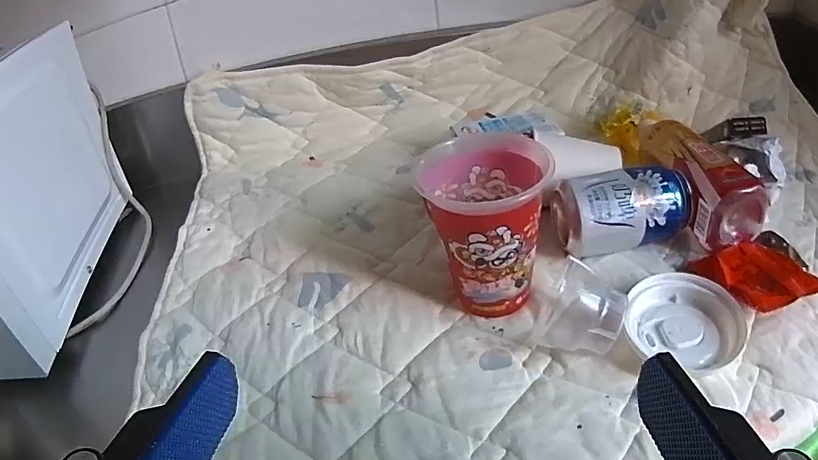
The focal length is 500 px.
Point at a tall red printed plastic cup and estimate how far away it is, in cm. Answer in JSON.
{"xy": [488, 229], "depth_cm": 30.1}
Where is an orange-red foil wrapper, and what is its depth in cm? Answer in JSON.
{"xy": [761, 276], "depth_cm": 32.7}
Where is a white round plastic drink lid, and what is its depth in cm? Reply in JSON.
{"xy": [685, 330], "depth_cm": 32.3}
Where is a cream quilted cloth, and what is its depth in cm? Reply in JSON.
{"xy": [353, 423], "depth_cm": 29.8}
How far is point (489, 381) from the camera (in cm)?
31.7
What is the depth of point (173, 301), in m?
0.400
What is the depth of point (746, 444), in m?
0.071
